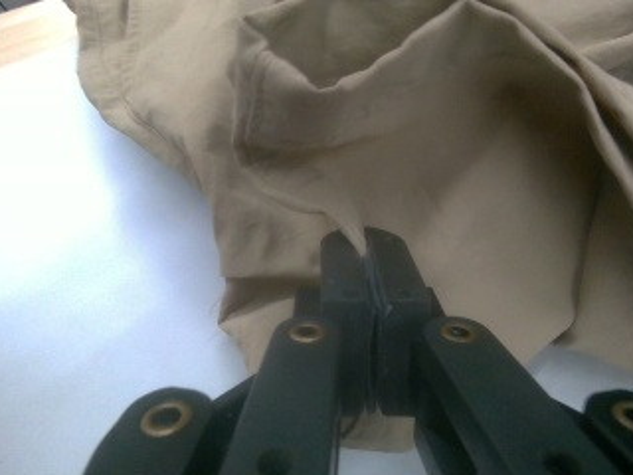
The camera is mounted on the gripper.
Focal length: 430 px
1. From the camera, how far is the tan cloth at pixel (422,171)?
13.8 cm
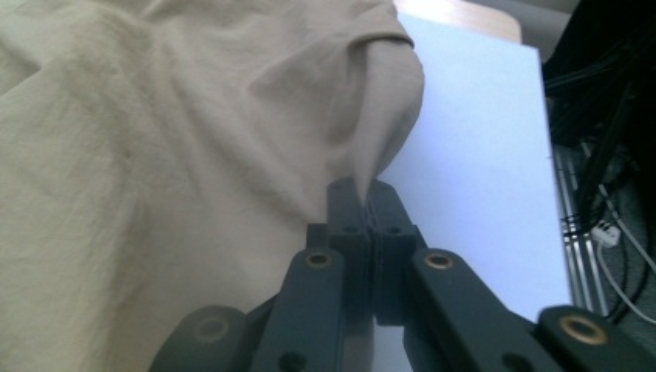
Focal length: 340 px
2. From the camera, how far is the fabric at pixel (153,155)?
17.9 cm
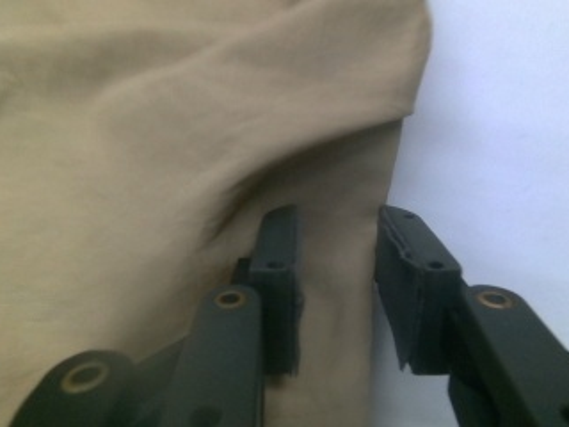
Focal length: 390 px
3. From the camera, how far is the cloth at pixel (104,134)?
12.9 cm
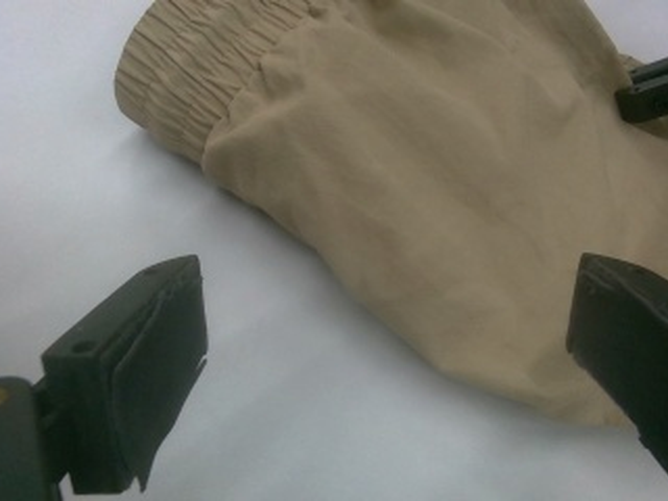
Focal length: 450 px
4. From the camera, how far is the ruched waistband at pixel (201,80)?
17.9 cm
